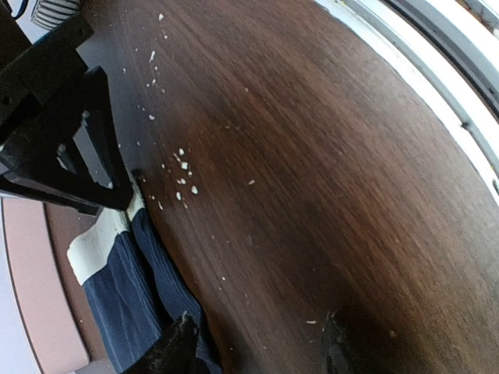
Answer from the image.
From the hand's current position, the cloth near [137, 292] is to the left.
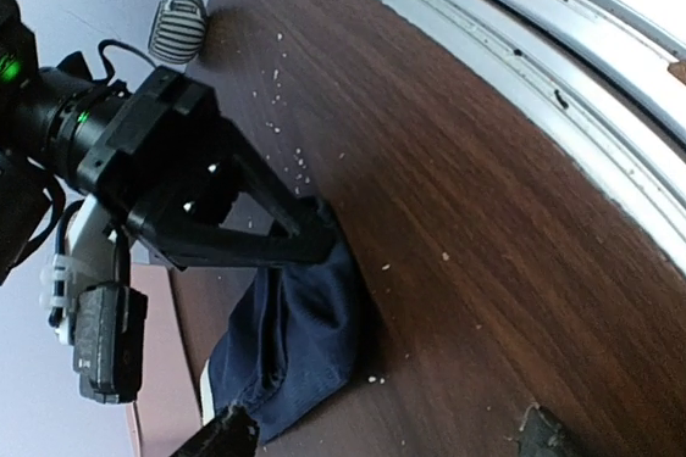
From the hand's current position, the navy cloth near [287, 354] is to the left.
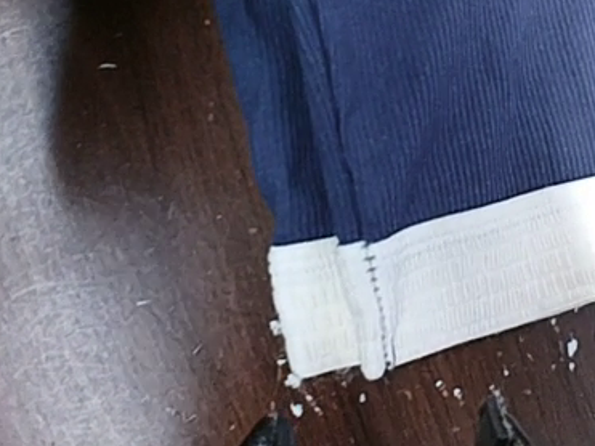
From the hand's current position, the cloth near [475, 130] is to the right.
